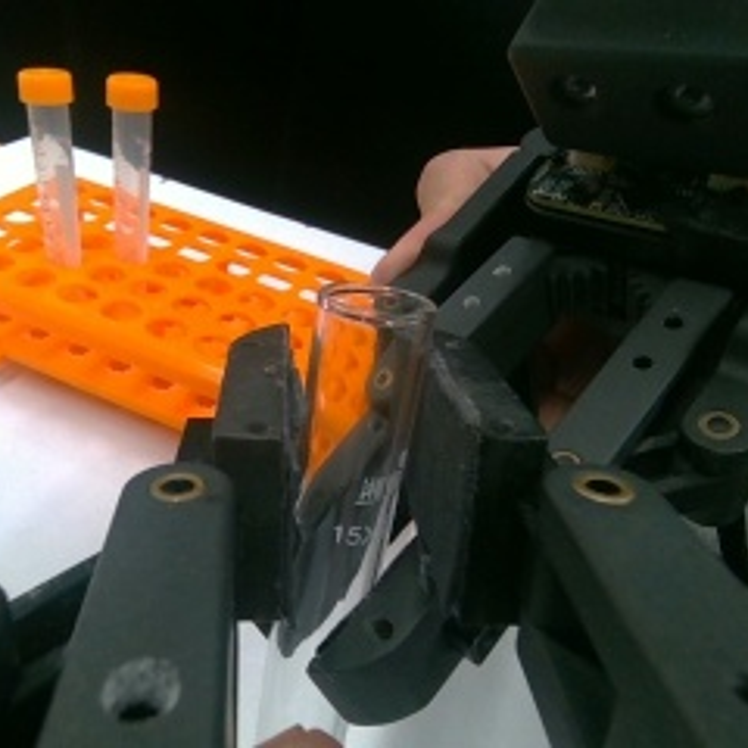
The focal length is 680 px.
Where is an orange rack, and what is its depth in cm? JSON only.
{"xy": [123, 328], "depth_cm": 28.3}
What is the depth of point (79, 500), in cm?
27.0
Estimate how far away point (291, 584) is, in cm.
8.8
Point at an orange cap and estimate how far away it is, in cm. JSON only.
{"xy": [45, 82], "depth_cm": 27.3}
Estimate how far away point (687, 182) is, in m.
0.127
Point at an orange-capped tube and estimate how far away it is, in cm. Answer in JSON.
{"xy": [132, 85], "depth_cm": 28.2}
